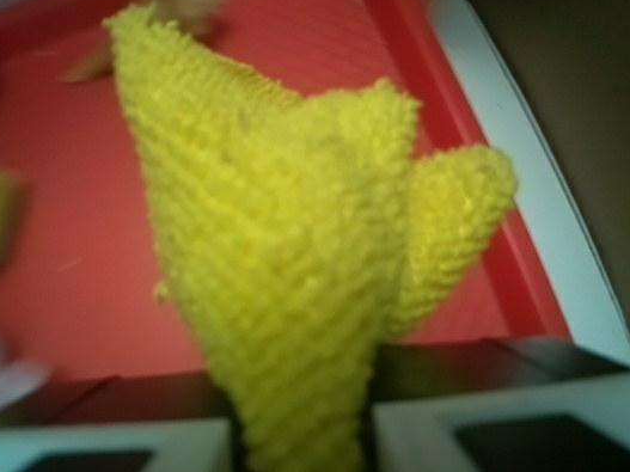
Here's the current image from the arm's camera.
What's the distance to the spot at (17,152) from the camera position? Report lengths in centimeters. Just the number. 17.7
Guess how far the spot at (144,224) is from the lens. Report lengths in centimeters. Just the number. 17.4
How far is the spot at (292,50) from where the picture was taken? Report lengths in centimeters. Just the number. 19.8
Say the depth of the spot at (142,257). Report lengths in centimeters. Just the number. 17.0
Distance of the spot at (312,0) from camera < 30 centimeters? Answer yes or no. yes
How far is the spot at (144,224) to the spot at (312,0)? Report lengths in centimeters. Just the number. 14.2
